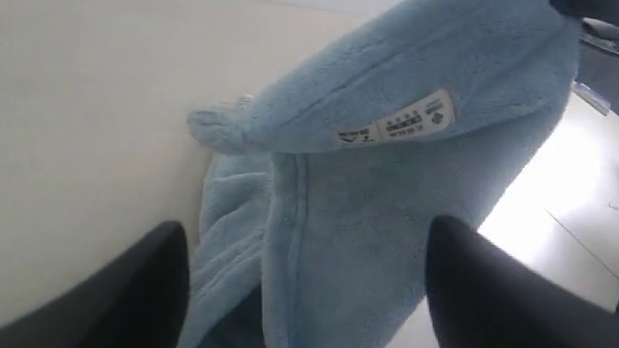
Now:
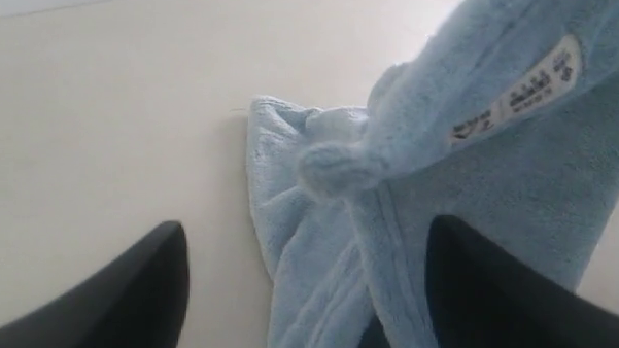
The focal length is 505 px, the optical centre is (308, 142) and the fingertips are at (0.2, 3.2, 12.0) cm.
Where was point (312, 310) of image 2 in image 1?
[221, 260]
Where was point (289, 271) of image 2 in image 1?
[218, 235]
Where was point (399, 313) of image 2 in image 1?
[279, 268]
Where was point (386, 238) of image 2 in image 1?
[293, 208]
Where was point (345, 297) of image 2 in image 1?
[252, 254]
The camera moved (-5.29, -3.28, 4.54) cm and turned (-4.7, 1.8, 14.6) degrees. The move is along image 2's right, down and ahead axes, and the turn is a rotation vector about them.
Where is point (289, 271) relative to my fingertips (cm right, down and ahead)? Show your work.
Match in image 1: (218, 235)
Lens distortion: small
Corrected for the turn = (218, 235) rotated by (4.7, -1.8, -14.6) degrees = (224, 215)
Parallax in x = 224 - 289 = -65 px
Pixels from centre = 224 - 308 = -84 px
Depth = (focal length * move right - pixels from centre * move ahead) / parallax = (505 * (-5.29) - (-84) * 4.54) / (-65) = (-2671.45 - (-381.36)) / (-65) = -2290.09 / (-65) = 35.2 cm
Right of the camera = (x - centre x) * depth / focal length = (289 - 308) * 35.2 / 505 = -1.3 cm
Down from the camera = (y - centre y) * depth / focal length = (271 - 142) * 35.2 / 505 = 9.0 cm
From the fingertips = (right, down, depth) - fingertips = (-1.3, 9.0, 35.2) - (0.2, 3.2, 12.0) = (-1.5, 5.8, 23.2) cm
If I closed now, would that point be between the fingertips? no
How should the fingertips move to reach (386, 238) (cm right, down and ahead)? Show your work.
Match in image 1: (293, 208)
Lens distortion: small
Corrected for the turn = (293, 208) rotated by (4.7, -1.8, -14.6) degrees = (289, 170)
Parallax in x = 289 - 386 = -97 px
Pixels from centre = 289 - 308 = -19 px
Depth = (focal length * move right - pixels from centre * move ahead) / parallax = (505 * (-5.29) - (-19) * 4.54) / (-97) = (-2671.45 - (-86.26)) / (-97) = -2585.19 / (-97) = 26.7 cm
Right of the camera = (x - centre x) * depth / focal length = (386 - 308) * 26.7 / 505 = 4.1 cm
Down from the camera = (y - centre y) * depth / focal length = (238 - 142) * 26.7 / 505 = 5.1 cm
From the fingertips = (right, down, depth) - fingertips = (4.1, 5.1, 26.7) - (0.2, 3.2, 12.0) = (3.9, 1.9, 14.7) cm
If I closed now, would that point be between the fingertips? no
